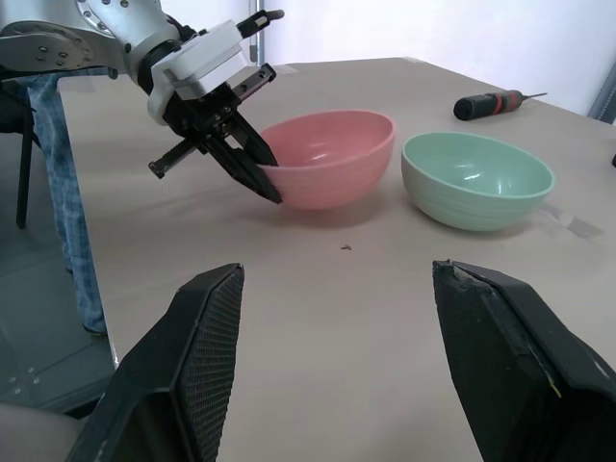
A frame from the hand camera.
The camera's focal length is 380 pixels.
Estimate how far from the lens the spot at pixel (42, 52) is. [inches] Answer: 10.3 inches
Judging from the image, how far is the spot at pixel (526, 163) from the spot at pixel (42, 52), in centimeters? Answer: 41.6 centimeters
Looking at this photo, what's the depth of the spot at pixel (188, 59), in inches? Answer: 8.5 inches
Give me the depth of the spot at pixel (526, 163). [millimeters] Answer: 368 millimeters
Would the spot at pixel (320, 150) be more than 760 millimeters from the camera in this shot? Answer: no
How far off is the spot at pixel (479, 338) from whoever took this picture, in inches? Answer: 2.9 inches
